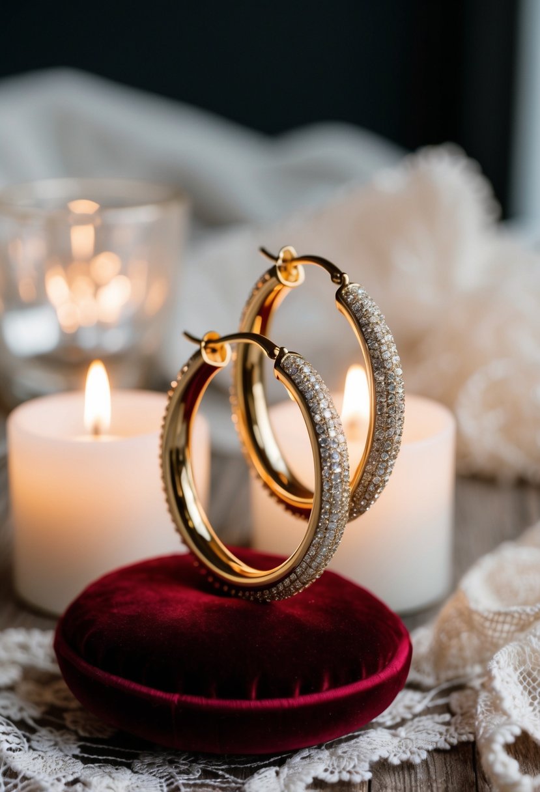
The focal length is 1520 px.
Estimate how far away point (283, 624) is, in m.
0.29
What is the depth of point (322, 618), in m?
0.29
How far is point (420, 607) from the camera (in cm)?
35.2
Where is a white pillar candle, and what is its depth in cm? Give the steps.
Position in the image: (89, 492)
Opposite edges: (29, 602), (143, 391)
Apparent span = √((143 − 29)² + (602 − 391)²) = 240 px
Physical span ≈ 5.4 cm
Distance = focal length × physical span / apparent span = 1520 × 5.4 / 240 = 34.2 cm
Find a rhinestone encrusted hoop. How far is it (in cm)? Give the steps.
Position in the image: (322, 462)
Opposite edges: (239, 333), (275, 600)
Apparent span = √((275 − 239)² + (600 − 333)²) = 269 px
Physical span ≈ 5.1 cm
Distance = focal length × physical span / apparent span = 1520 × 5.1 / 269 = 28.8 cm
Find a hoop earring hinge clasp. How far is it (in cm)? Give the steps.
Position in the image: (223, 346)
Opposite edges: (184, 336), (287, 350)
Apparent span = √((287 − 184)² + (350 − 336)²) = 104 px
Physical span ≈ 2.1 cm
Distance = focal length × physical span / apparent span = 1520 × 2.1 / 104 = 30.7 cm
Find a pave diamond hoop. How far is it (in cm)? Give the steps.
Position in the image: (376, 380)
Opposite edges: (290, 247), (350, 518)
Apparent span = √((350 − 290)² + (518 − 247)²) = 278 px
Physical span ≈ 5.5 cm
Distance = focal length × physical span / apparent span = 1520 × 5.5 / 278 = 30.1 cm
